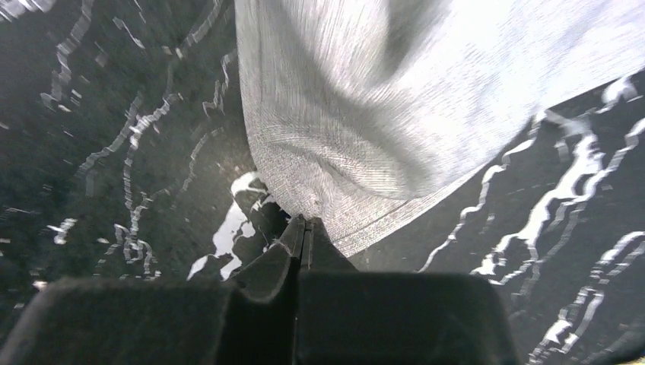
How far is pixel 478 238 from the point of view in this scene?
0.177 metres

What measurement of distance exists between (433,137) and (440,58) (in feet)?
0.099

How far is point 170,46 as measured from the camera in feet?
0.476

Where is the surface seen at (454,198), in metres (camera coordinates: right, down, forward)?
(0.068, 0.006, 0.171)

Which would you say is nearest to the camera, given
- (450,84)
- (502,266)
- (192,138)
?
(450,84)

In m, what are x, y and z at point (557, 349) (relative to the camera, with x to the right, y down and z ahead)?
(0.143, 0.100, 0.199)

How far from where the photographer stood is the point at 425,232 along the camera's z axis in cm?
17.4

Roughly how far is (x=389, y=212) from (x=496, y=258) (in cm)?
7.0

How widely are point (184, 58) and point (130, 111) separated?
0.116 ft

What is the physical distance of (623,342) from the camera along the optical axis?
0.201 meters

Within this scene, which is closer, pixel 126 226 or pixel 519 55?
pixel 519 55

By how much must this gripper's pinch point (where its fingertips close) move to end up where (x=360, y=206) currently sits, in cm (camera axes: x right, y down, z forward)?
(2.6, -0.8, 1.2)

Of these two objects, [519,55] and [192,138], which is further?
[192,138]

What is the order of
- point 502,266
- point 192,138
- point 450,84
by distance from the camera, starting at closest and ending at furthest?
point 450,84 < point 192,138 < point 502,266

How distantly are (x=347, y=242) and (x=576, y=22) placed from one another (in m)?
0.144

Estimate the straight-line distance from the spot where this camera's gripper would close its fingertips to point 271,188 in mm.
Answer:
27

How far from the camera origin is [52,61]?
144 millimetres

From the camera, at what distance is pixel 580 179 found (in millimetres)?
172

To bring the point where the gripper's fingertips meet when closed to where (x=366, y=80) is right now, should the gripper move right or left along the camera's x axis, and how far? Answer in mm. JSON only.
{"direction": "right", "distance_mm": 25}

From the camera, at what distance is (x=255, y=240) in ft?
0.559

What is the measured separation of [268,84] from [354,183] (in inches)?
2.33

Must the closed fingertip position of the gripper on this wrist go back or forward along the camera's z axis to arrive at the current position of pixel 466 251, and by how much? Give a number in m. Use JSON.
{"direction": "forward", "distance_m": 0.030}

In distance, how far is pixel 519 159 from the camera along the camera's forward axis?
167 millimetres

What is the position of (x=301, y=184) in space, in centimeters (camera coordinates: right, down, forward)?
(-1.0, -0.1, 15.9)

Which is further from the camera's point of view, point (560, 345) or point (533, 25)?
point (560, 345)

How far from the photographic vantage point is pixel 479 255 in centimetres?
18.0

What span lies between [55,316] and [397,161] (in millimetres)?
127
